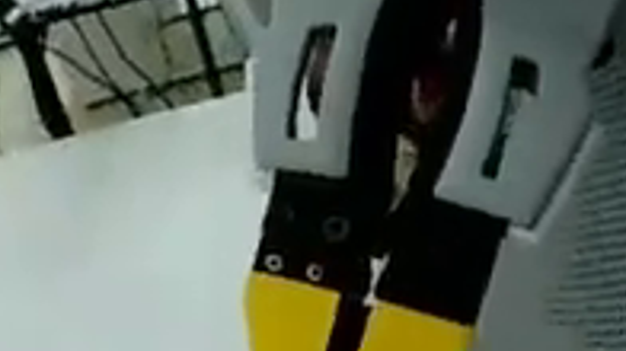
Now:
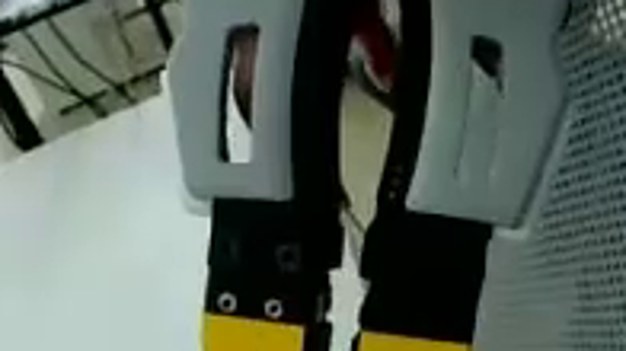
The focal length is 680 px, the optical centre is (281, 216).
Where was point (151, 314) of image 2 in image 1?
[168, 312]
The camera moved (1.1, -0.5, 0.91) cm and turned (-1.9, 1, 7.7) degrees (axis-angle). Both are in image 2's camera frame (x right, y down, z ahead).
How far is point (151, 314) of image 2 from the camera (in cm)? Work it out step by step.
In image 1: (168, 312)
Lens distortion: small
With the camera's turn undone = (168, 312) rotated by (1.9, -1, -7.7) degrees = (169, 304)
Shift in x = 169 - 151 = 18 px
Pixels from centre = 169 - 281 = -112 px
Depth = (focal length * move right - pixels from centre * move ahead) / shift = (680 * 1.1 - (-112) * 0.91) / 18 = (748 - (-101.92)) / 18 = 849.92 / 18 = 47.2 cm
